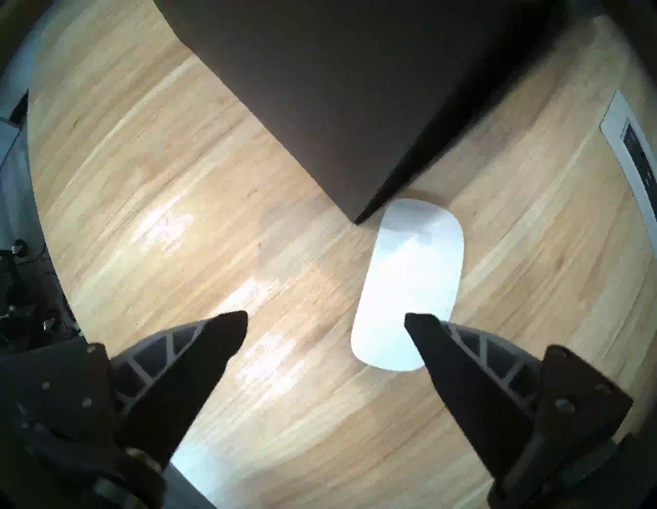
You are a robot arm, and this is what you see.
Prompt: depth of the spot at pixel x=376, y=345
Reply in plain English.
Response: Seen from the camera, the spot at pixel x=376, y=345 lies at a depth of 15cm.

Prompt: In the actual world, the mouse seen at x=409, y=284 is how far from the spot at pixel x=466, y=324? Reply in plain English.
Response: Measured in 3D, the distance from the mouse seen at x=409, y=284 to the spot at pixel x=466, y=324 is 6cm.

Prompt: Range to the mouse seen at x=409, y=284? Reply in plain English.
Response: Along the camera's viewing axis, the mouse seen at x=409, y=284 is 15cm out.

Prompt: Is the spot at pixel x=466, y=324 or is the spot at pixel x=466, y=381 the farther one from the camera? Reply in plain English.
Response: As for the spot at pixel x=466, y=324 and the spot at pixel x=466, y=381, the farther away is the spot at pixel x=466, y=324.

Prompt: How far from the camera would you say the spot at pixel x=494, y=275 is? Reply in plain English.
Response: The scene depth at the spot at pixel x=494, y=275 is 17cm.

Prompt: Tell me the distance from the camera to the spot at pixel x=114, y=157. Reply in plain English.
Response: The z-distance from the camera to the spot at pixel x=114, y=157 is 17cm.

